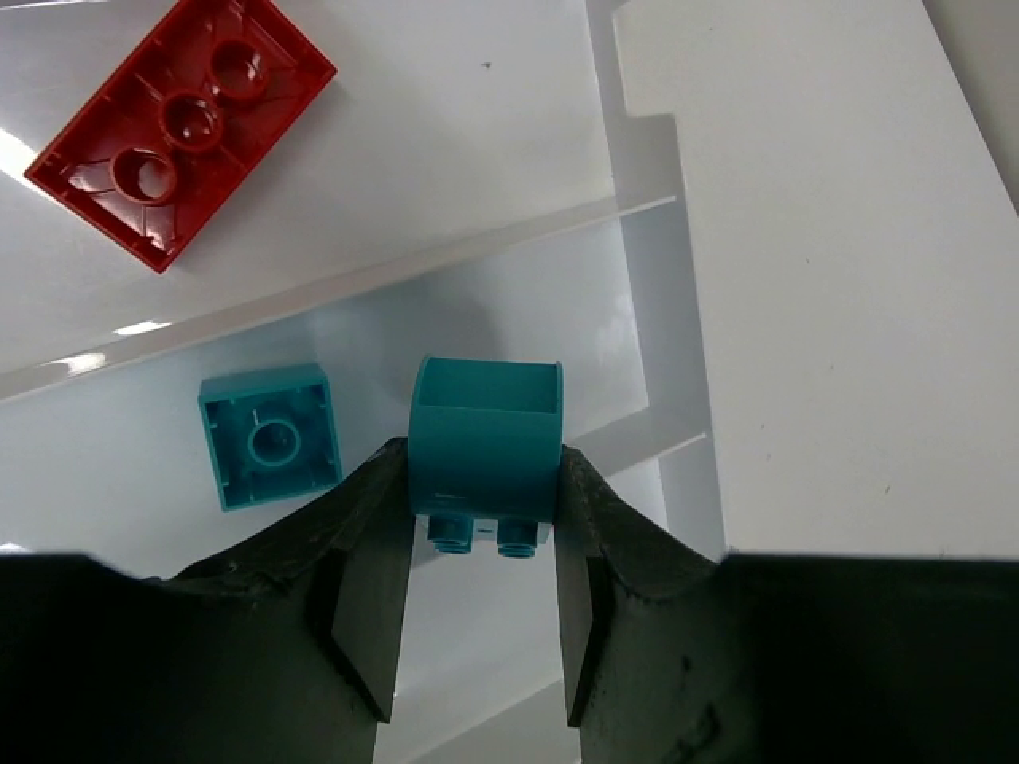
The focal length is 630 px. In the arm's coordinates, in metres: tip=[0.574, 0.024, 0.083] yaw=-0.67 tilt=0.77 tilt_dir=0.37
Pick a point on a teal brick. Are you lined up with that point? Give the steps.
Teal brick: pixel (486, 433)
Where the gripper would land if lowered straight down: (484, 457)
Offset right in the image ≈ -0.004 m
Offset up in the image ≈ 0.010 m
Image right, in the arm's axes = (cos(yaw), sin(yaw)) = (cos(-0.67), sin(-0.67)) = (0.784, -0.621)
Image up, in the arm's axes = (-sin(yaw), cos(yaw)) = (0.621, 0.784)
Move = offset right * image right + offset up * image up = -0.004 * (0.784, -0.621) + 0.010 * (0.621, 0.784) = (0.003, 0.010) m
New position = tip + move = (0.574, 0.024) + (0.003, 0.010) = (0.577, 0.034) m
Distance to move = sqrt(0.003^2 + 0.010^2) = 0.010 m
Lined up (within 0.02 m)? 0.010 < 0.02, so yes
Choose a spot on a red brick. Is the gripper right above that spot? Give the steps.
Red brick: pixel (180, 128)
Where the gripper would land if lowered straight down: (484, 457)
Offset right in the image ≈ -0.058 m
Offset up in the image ≈ 0.075 m
Image right, in the arm's axes = (cos(yaw), sin(yaw)) = (cos(-0.67), sin(-0.67)) = (0.784, -0.621)
Image up, in the arm's axes = (-sin(yaw), cos(yaw)) = (0.621, 0.784)
Move = offset right * image right + offset up * image up = -0.058 * (0.784, -0.621) + 0.075 * (0.621, 0.784) = (0.001, 0.095) m
New position = tip + move = (0.574, 0.024) + (0.001, 0.095) = (0.575, 0.119) m
Distance to move = sqrt(0.001^2 + 0.095^2) = 0.095 m
Lined up (within 0.02 m)? 0.095 >= 0.02, so no
